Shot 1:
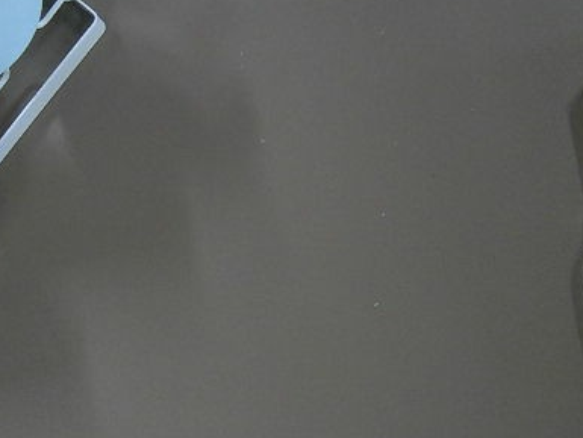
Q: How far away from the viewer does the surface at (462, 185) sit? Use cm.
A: Around 38.2 centimeters.
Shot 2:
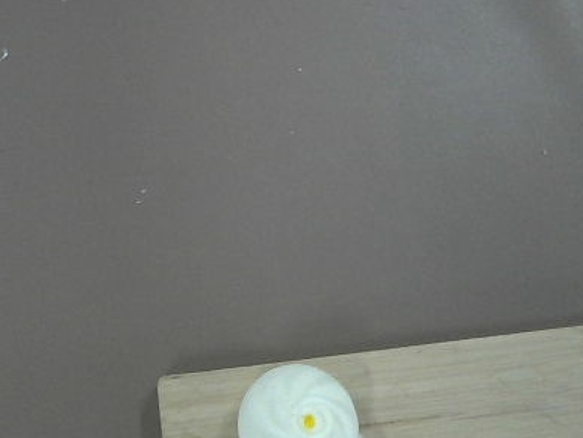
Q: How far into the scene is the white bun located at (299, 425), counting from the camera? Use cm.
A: Roughly 32.0 centimeters from the viewpoint.
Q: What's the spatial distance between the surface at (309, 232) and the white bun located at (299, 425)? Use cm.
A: roughly 12.4 centimeters
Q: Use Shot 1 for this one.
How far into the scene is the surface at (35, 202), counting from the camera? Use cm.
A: 39.8 centimeters or so.
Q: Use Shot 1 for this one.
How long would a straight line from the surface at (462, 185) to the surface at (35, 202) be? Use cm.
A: About 23.9 centimeters apart.
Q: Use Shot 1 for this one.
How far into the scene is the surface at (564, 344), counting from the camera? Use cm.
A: That's 36.8 centimeters.
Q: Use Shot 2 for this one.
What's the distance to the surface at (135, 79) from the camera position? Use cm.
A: The surface at (135, 79) sits about 42.5 centimeters away.
